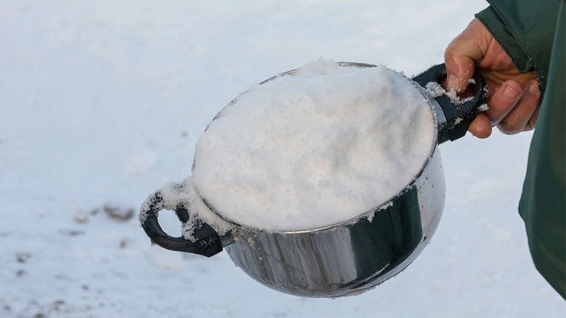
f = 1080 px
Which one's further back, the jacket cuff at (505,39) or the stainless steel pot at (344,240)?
the jacket cuff
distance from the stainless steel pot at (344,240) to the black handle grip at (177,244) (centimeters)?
13.9 centimeters
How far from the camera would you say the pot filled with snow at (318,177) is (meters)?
0.867 meters
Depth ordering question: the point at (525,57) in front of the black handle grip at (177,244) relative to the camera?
nope
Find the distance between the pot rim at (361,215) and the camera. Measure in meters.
0.846 meters
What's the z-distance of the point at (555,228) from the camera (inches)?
30.8 inches
